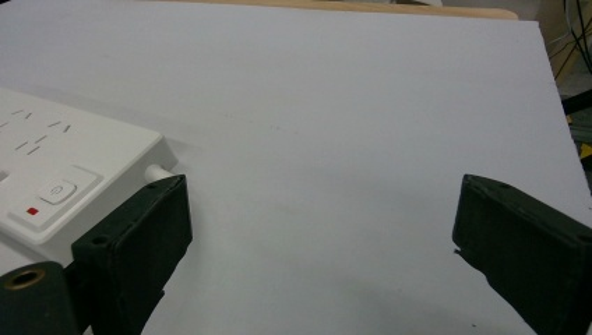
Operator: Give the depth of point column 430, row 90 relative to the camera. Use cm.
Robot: 24.0 cm
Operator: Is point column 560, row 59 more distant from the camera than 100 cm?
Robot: yes
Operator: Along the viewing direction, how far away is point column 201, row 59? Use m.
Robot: 0.313 m
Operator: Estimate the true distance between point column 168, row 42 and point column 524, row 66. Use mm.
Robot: 362 mm
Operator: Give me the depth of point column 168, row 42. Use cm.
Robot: 35.5 cm
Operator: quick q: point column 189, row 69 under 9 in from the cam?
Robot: no
